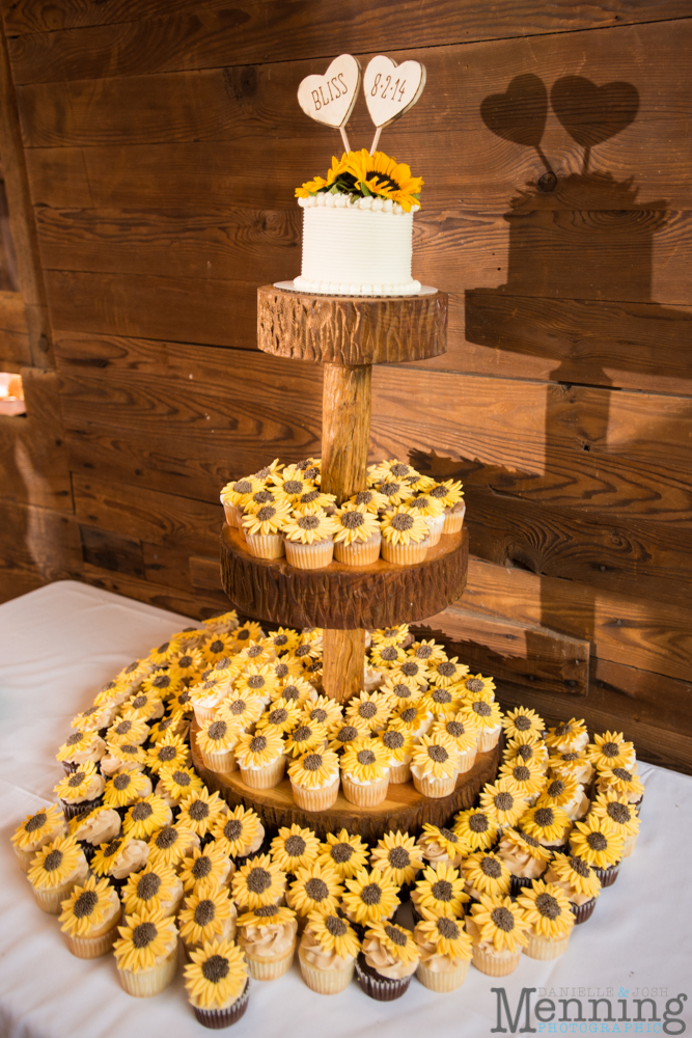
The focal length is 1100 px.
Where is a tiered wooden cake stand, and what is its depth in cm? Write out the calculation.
Position in the image: (340, 584)
Edge pixels: (344, 298), (349, 829)
Span in the image = √((349 − 344)² + (829 − 298)²) = 531 px
True span ≈ 60.0 cm
Depth = focal length × true span / span in the image = 1100 × 60.0 / 531 = 124.3 cm
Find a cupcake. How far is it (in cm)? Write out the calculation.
Position in the image: (146, 953)
Edge pixels: (142, 998), (150, 911)
Span in the image = √((150 − 142)² + (998 − 911)²) = 87 px
True span ≈ 9.2 cm
Depth = focal length × true span / span in the image = 1100 × 9.2 / 87 = 116.3 cm
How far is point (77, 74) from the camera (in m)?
1.814
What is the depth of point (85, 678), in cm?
176.7
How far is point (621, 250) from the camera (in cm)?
139.5
